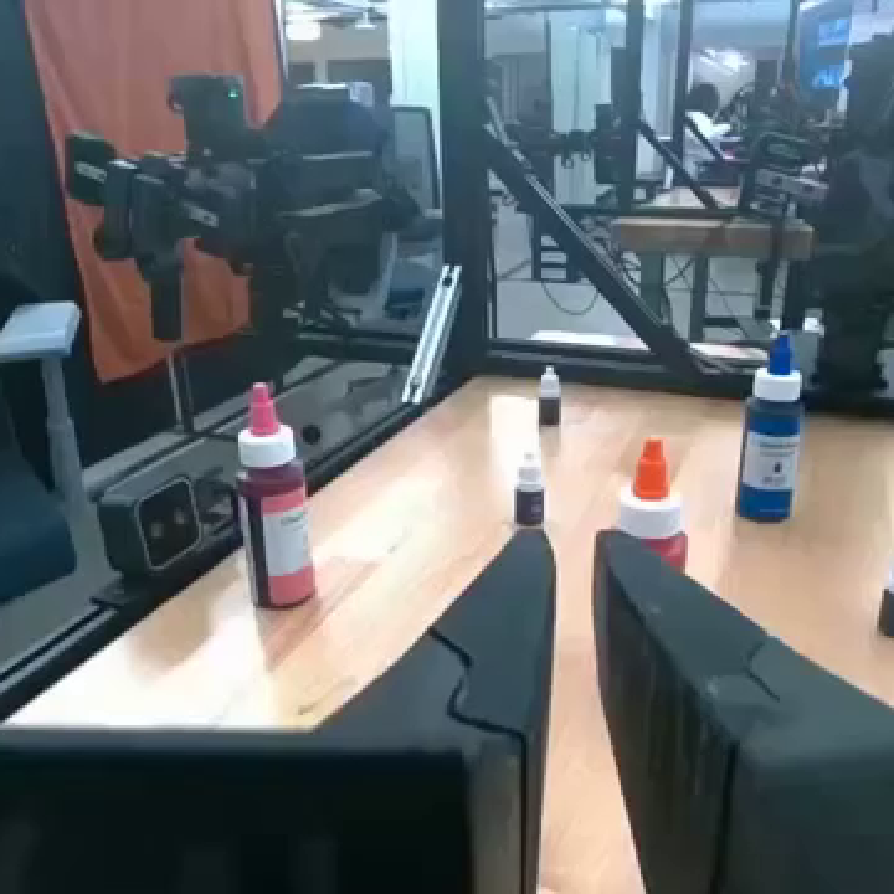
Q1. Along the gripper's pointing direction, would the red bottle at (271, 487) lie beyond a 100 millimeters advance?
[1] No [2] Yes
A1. 2

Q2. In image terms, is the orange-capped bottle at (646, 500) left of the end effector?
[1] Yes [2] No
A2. 2

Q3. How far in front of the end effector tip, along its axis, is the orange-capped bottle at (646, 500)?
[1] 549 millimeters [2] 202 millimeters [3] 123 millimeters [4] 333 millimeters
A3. 2

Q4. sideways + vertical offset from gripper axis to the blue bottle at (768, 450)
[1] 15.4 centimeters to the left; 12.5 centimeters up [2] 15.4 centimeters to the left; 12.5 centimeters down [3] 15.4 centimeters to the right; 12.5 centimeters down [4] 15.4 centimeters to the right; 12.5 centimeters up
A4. 3

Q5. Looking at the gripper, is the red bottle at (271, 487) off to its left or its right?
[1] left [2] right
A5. 1

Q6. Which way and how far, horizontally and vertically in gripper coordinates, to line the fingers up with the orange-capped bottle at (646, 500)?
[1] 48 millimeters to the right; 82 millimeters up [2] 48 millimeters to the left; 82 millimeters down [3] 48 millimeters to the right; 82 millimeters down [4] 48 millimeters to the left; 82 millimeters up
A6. 3

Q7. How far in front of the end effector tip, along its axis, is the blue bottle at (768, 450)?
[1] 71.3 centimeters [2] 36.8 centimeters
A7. 2

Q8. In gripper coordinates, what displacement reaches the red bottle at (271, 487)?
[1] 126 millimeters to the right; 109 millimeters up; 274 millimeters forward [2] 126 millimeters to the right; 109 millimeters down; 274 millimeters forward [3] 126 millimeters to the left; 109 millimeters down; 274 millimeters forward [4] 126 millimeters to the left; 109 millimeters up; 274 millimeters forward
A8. 3

